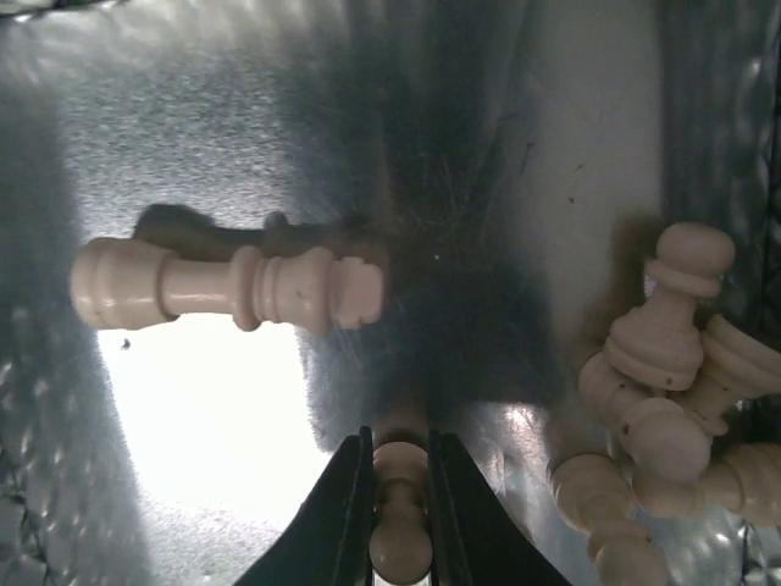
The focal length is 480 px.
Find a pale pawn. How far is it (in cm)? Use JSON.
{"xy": [652, 344], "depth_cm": 8.3}
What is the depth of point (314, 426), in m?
0.109
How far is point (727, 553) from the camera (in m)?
0.110
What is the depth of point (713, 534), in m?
0.109
